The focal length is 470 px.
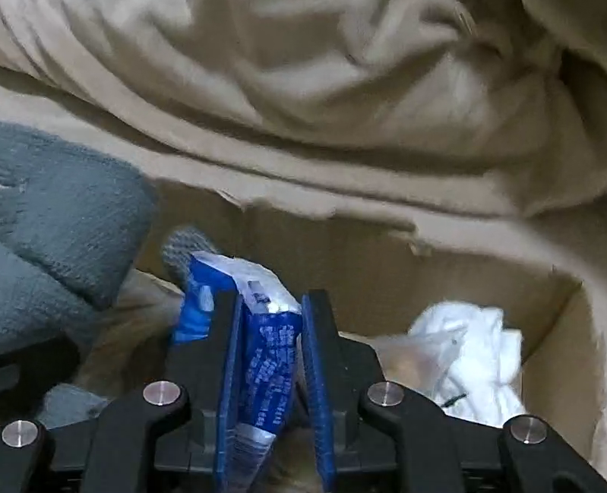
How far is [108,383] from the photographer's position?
17.7 centimetres

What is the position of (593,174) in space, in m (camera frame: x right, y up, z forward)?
(0.184, 0.039, 0.253)

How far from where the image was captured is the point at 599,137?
0.247 m

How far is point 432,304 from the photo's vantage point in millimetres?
194

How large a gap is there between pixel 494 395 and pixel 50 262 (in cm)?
16.3

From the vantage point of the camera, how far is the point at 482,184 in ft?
0.928

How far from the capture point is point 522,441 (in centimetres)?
7.2

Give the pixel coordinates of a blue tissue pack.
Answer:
(267,368)

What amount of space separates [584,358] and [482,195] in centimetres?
15.5

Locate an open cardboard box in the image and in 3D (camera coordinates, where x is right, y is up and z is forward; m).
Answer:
(574, 330), at (0.106, -0.036, 0.160)

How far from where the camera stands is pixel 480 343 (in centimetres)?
17.1

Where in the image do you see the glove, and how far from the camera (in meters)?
(35,232), 0.142 meters

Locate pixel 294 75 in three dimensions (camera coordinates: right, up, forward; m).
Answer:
(-0.005, 0.100, 0.263)

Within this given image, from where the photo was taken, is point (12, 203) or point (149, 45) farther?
point (149, 45)

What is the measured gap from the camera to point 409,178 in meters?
0.289

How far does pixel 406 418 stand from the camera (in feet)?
0.257

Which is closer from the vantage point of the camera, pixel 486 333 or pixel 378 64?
pixel 486 333

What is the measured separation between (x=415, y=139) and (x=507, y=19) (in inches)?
3.92

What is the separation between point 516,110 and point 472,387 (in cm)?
18.0

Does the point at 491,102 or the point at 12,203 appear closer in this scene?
the point at 12,203
